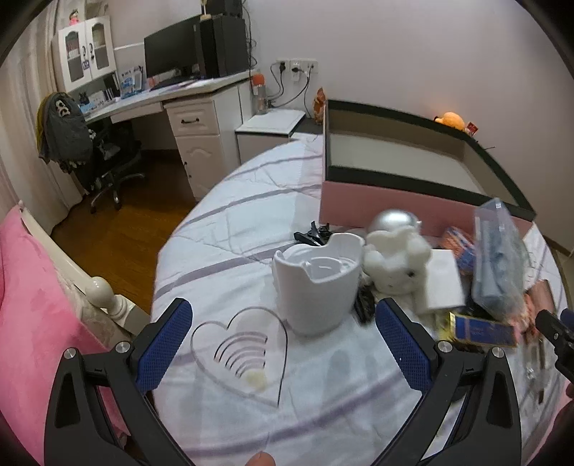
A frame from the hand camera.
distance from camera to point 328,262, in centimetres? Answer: 12.7 centimetres.
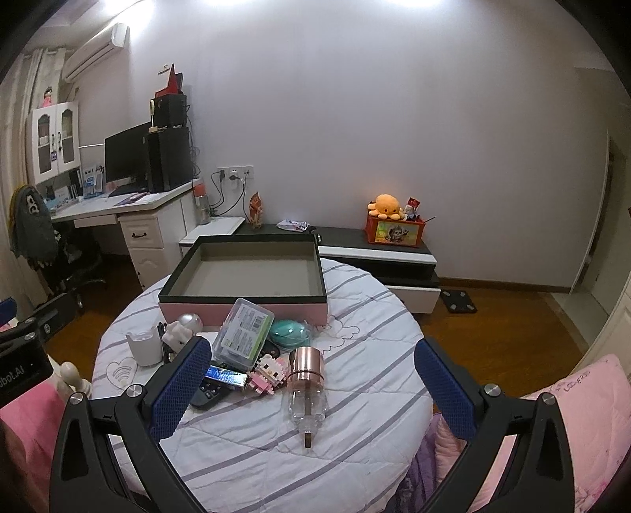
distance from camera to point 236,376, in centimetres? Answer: 27.2 centimetres.
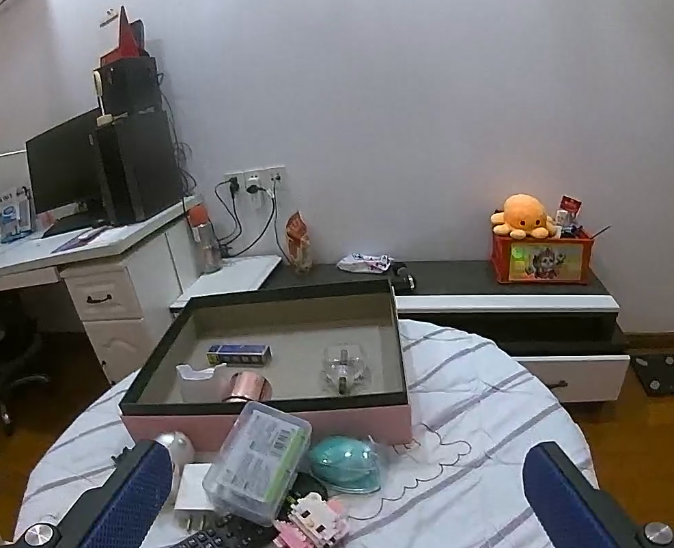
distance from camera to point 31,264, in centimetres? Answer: 122.6 centimetres.
